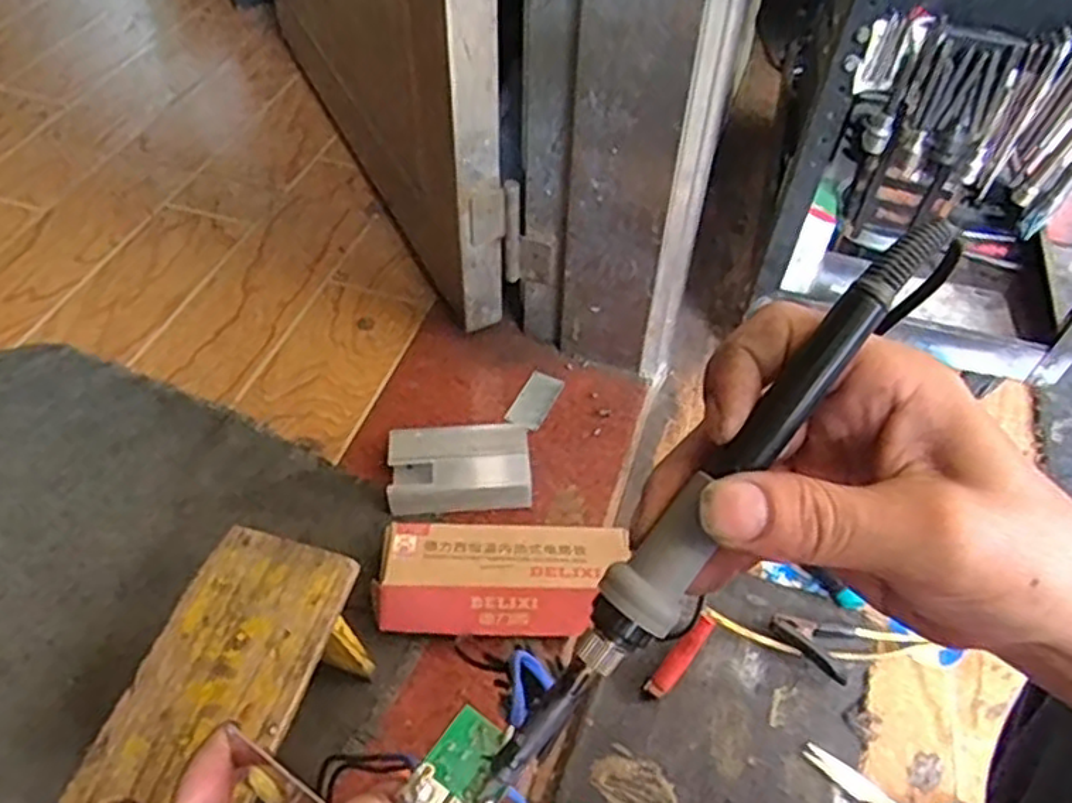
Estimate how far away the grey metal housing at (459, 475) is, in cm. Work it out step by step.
Opposite edges: (386, 487), (532, 478)
Physical size ≈ 15.5 cm
Size in the image = √((532 − 386)² + (487 − 478)²) = 146 px
Focal length ≈ 810 px
Distance = focal length × physical size / size in the image = 810 × 15.5 / 146 = 86.0 cm
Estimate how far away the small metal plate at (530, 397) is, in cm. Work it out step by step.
Opposite edges: (549, 375), (519, 426)
Physical size ≈ 6.9 cm
Size in the image = √((549 − 519)² + (426 − 375)²) = 59 px
Distance = focal length × physical size / size in the image = 810 × 6.9 / 59 = 94.7 cm
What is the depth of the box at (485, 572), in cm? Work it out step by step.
Opposite edges: (382, 548), (629, 554)
Physical size ≈ 23.6 cm
Size in the image = √((629 − 382)² + (554 − 548)²) = 247 px
Distance = focal length × physical size / size in the image = 810 × 23.6 / 247 = 77.4 cm
